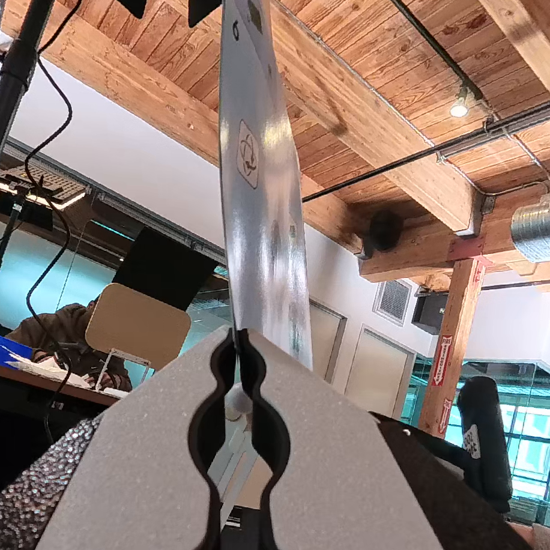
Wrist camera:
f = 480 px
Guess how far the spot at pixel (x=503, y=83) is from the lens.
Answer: 354.7 centimeters, roughly.
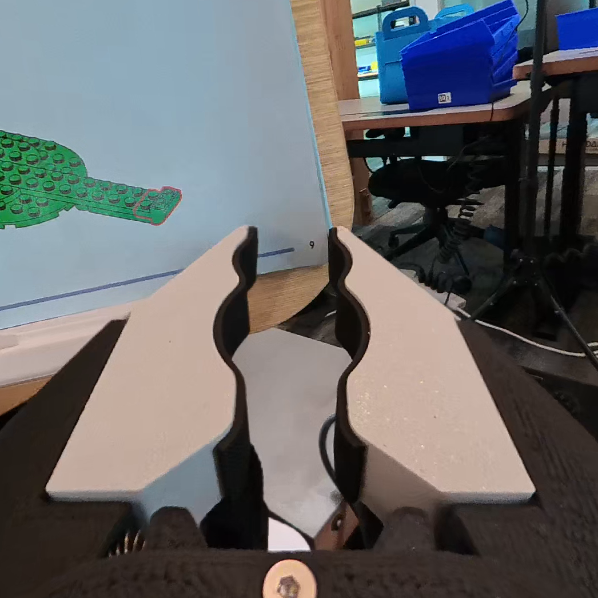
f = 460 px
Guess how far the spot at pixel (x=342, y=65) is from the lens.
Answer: 241.1 centimeters, roughly.
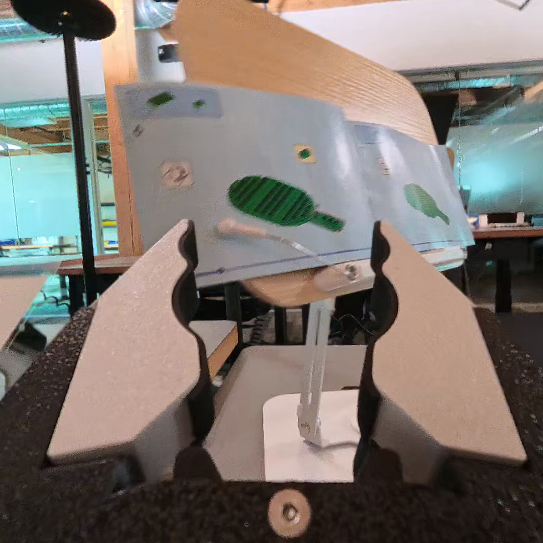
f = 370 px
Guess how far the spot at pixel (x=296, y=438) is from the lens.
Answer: 34.2 centimeters, roughly.
